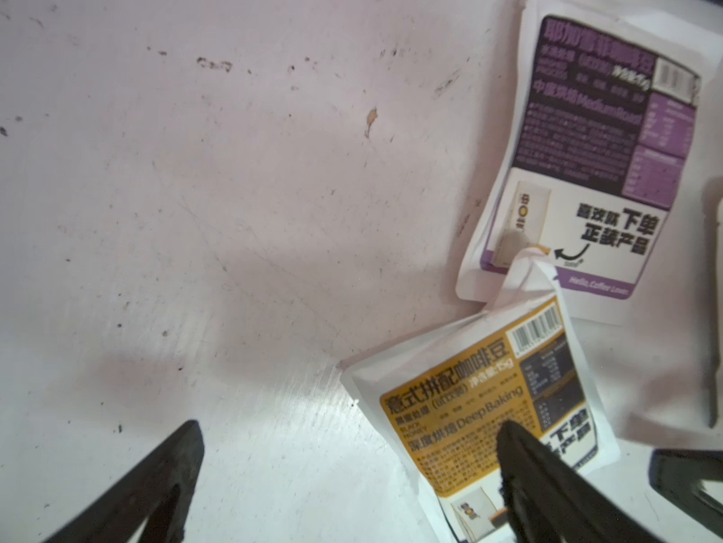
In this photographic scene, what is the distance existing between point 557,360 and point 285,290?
11.4 cm

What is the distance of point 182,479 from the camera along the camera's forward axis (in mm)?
82

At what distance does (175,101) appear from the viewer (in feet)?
0.340

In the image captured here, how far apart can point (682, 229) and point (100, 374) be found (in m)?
0.268

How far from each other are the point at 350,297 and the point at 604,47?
13.6cm

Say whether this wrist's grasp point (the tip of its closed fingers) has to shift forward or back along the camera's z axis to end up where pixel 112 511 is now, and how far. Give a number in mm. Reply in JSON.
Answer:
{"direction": "back", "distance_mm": 36}

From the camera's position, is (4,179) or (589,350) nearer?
(4,179)

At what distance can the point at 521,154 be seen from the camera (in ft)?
0.403

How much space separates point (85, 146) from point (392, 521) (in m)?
0.191

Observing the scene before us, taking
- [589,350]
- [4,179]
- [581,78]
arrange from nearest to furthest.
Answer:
[4,179] → [581,78] → [589,350]

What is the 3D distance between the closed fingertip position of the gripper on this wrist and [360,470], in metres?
0.055

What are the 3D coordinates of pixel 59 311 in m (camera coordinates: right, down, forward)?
(-0.110, 0.013, 0.104)

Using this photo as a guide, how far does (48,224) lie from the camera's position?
0.328 feet

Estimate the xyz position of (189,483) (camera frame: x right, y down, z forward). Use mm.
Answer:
(-51, 58, 87)

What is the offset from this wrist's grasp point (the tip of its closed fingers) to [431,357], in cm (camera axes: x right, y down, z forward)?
(3.1, -1.9, 2.2)

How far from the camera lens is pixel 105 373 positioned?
11.1 cm

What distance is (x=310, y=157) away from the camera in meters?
0.115

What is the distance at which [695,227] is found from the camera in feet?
0.524

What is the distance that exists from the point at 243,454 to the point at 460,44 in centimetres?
18.1

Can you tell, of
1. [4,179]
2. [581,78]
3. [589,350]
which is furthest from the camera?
[589,350]

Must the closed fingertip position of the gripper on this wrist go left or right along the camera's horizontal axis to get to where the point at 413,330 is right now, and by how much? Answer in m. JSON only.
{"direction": "right", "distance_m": 0.027}

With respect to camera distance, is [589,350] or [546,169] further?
[589,350]

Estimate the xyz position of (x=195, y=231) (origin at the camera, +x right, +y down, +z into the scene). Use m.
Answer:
(-0.062, -0.014, 0.110)

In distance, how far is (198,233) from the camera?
11.1 centimetres

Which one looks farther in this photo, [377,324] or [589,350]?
[589,350]

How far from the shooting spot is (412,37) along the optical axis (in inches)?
4.65

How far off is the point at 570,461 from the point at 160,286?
18.9 centimetres
